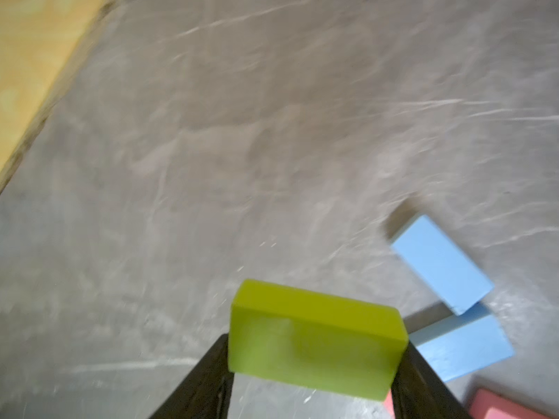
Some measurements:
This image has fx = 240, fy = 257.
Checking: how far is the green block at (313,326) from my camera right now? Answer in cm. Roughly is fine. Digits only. 7
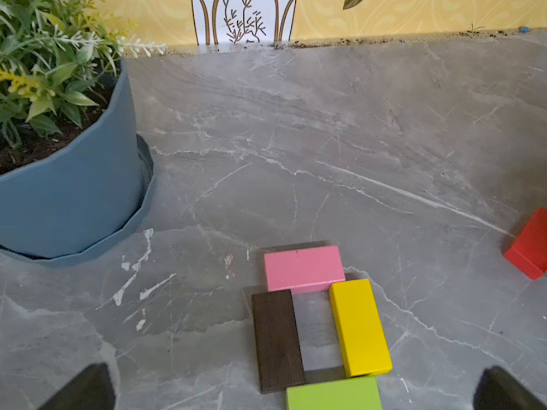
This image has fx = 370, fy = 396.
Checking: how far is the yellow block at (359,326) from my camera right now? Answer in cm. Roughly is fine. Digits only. 27
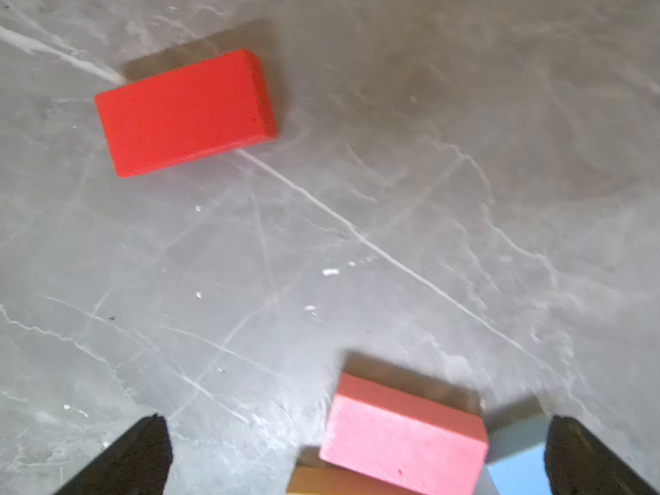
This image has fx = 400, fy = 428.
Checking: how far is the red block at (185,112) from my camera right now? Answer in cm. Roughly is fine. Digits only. 14
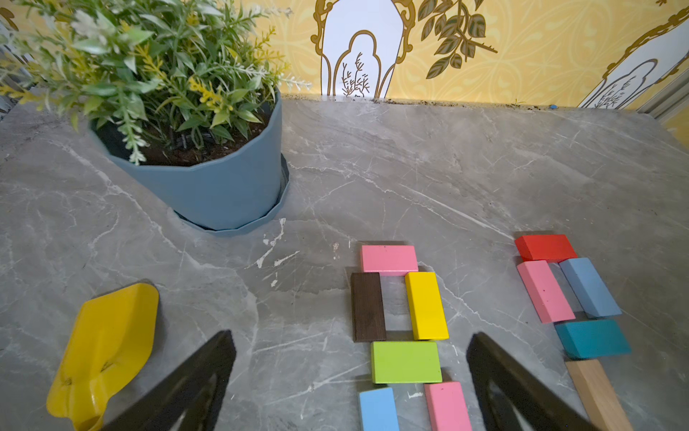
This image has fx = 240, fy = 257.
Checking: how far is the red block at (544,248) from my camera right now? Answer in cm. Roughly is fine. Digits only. 29
